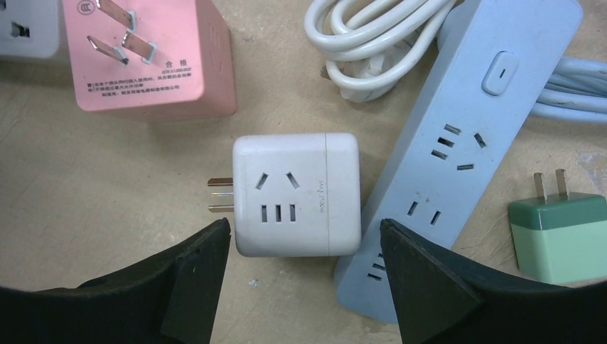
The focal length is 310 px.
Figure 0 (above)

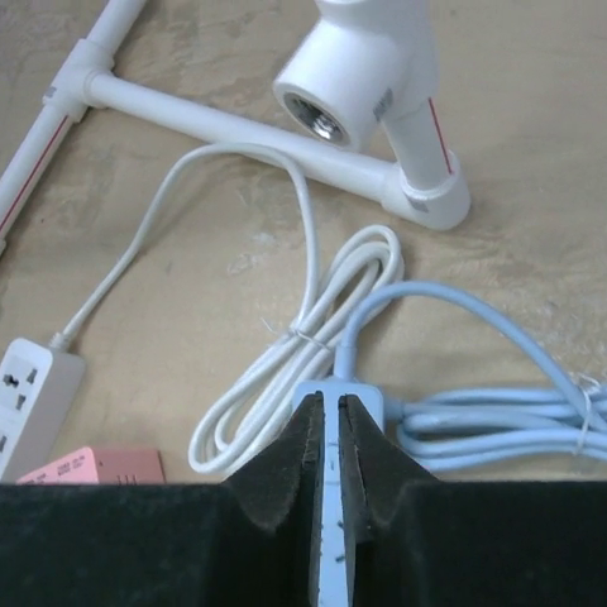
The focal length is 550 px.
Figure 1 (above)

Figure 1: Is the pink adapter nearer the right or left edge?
left

